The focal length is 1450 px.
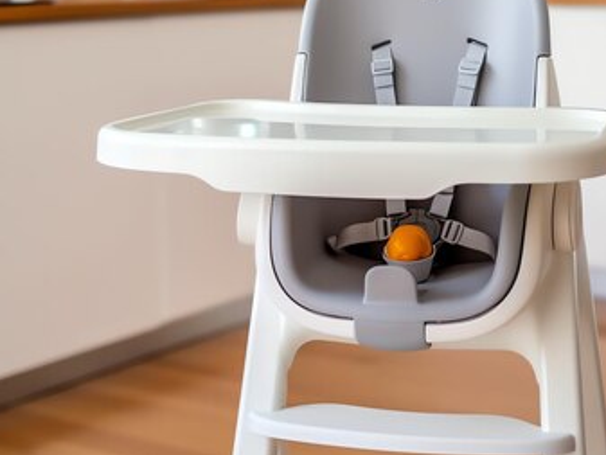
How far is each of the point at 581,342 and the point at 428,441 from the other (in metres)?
0.38

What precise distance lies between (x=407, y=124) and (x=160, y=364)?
1770 mm

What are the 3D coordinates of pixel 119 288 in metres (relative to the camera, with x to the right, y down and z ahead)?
(-0.40, 0.13, 3.20)

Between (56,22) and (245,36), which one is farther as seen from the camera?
(245,36)

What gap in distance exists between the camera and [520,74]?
1907 millimetres

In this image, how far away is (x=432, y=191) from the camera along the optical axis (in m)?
1.48

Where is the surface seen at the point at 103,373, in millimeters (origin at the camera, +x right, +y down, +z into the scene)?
(-458, 334, 3349)

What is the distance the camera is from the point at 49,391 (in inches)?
126

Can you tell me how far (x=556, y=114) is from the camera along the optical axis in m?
1.77

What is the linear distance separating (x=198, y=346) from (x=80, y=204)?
66 cm

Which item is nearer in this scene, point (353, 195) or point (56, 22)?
point (353, 195)

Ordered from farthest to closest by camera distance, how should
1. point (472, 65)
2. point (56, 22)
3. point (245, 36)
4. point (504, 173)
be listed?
point (245, 36)
point (56, 22)
point (472, 65)
point (504, 173)

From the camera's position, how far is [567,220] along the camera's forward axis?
1.74 m

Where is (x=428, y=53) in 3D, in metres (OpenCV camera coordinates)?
(0.17, -0.24, 1.97)

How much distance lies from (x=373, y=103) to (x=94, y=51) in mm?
1226

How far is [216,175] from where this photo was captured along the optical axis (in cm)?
152

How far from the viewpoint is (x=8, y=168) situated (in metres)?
2.88

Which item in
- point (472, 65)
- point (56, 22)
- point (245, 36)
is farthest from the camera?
point (245, 36)

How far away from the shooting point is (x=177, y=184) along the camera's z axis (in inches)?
131

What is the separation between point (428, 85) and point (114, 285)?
4.54 ft

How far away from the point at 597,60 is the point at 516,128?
232cm

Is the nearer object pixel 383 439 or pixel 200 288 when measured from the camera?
pixel 383 439

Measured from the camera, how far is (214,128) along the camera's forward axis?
1.74 metres
